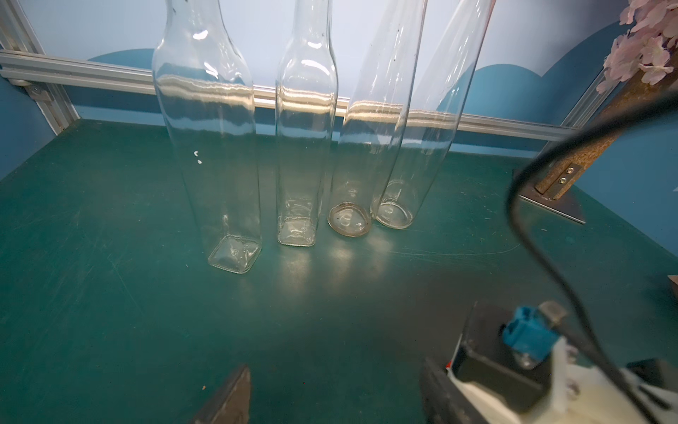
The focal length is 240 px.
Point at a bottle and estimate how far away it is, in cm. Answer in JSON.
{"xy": [201, 72], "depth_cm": 15.0}
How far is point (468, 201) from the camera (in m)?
0.468
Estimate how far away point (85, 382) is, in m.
0.185
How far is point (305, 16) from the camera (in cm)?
17.7
